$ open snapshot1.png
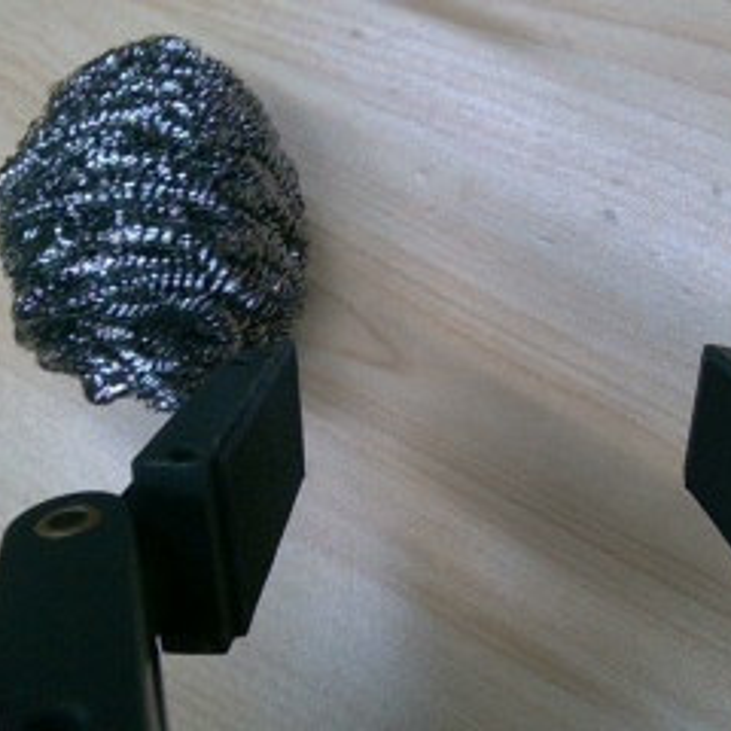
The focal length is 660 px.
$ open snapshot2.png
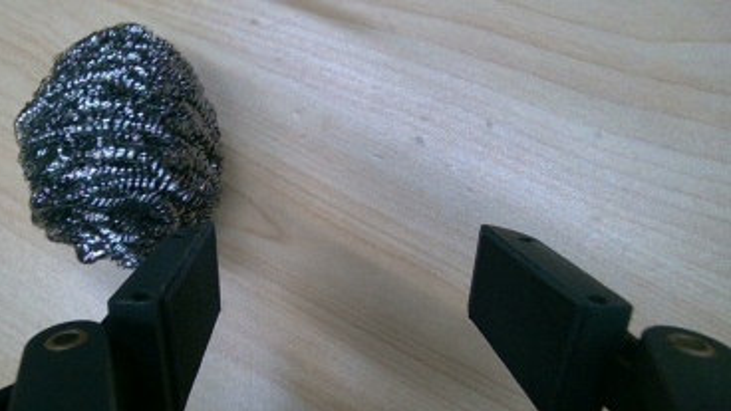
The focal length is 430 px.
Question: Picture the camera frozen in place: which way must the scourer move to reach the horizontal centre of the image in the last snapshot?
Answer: Right

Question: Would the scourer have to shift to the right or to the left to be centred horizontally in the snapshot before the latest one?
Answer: Right

